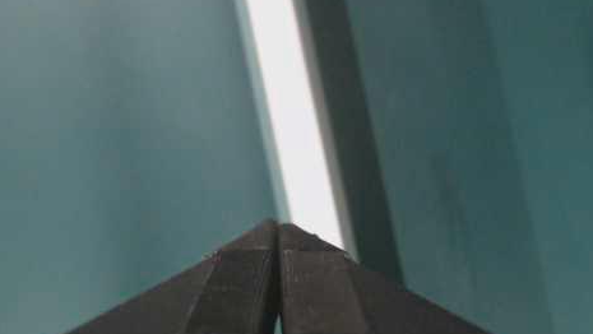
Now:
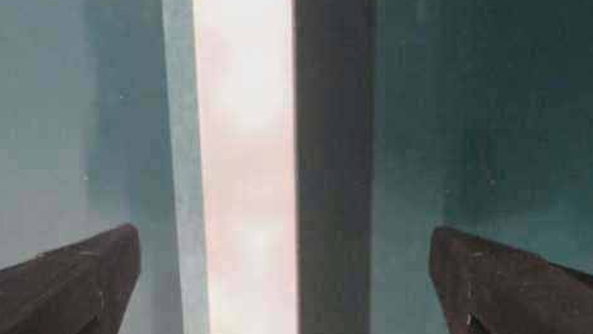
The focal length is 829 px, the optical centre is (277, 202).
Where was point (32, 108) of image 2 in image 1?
[202, 185]
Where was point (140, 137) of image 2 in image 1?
[258, 189]
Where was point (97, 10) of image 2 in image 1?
[229, 129]
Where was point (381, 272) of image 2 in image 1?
[401, 243]
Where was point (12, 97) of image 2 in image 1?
[191, 181]
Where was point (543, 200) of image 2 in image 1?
[482, 185]
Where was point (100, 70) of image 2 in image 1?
[233, 159]
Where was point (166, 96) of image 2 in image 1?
[268, 166]
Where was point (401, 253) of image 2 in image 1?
[409, 230]
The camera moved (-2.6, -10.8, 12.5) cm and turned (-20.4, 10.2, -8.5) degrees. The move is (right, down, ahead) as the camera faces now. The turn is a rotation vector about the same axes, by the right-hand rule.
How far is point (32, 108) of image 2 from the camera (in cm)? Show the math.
In image 1: (202, 185)
Lens distortion: small
Without the rotation = (202, 185) rotated by (20.4, -10.2, 8.5) degrees = (63, -156)
Parallax in y = -156 − 108 = -264 px
Pixels from centre = -156 − 202 = -358 px
Depth = (focal length × move down − pixels from centre × move ahead) ÷ parallax = (829 × (-10.8) − (-358) × 12.5) ÷ (-264) = (-8953.2 − (-4475)) ÷ (-264) = -4478.2 ÷ (-264) = 17.0 cm
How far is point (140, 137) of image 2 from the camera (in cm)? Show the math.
In image 1: (258, 189)
Lens distortion: small
Without the rotation = (258, 189) rotated by (20.4, -10.2, 8.5) degrees = (126, -139)
Parallax in y = -139 − 137 = -276 px
Pixels from centre = -139 − 202 = -341 px
Depth = (focal length × move down − pixels from centre × move ahead) ÷ parallax = (829 × (-10.8) − (-341) × 12.5) ÷ (-276) = (-8953.2 − (-4262.5)) ÷ (-276) = -4690.7 ÷ (-276) = 17.0 cm
